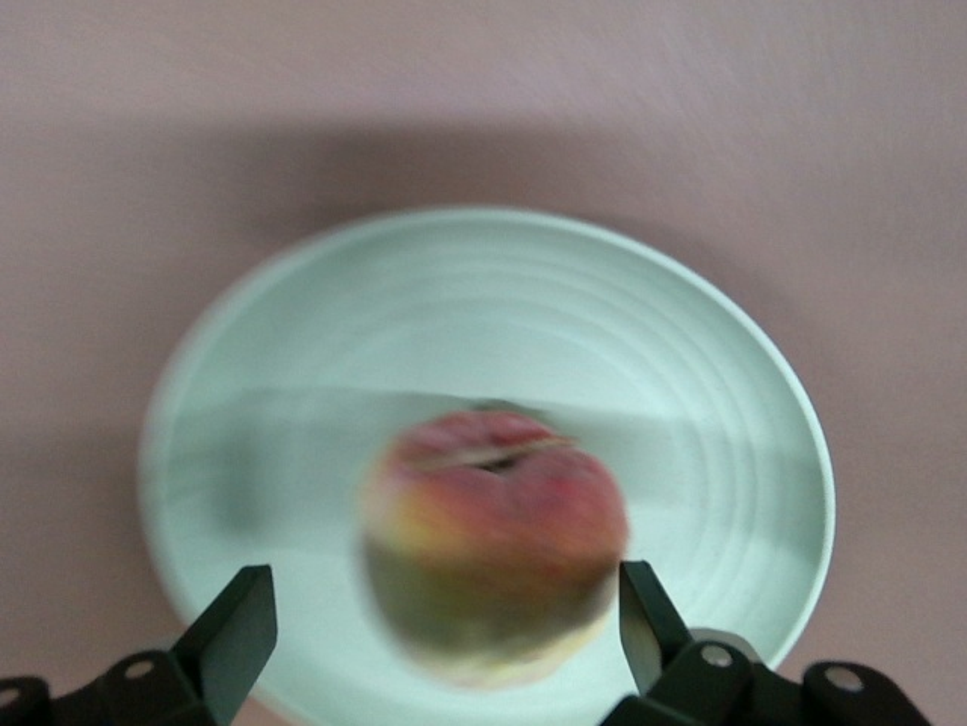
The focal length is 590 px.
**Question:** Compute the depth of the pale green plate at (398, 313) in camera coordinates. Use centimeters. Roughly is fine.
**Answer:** The camera is 19 cm from the pale green plate at (398, 313).

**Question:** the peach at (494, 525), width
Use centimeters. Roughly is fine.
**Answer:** The peach at (494, 525): about 7 cm.

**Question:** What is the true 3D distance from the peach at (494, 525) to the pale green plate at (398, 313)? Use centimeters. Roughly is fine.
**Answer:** Around 8 cm.

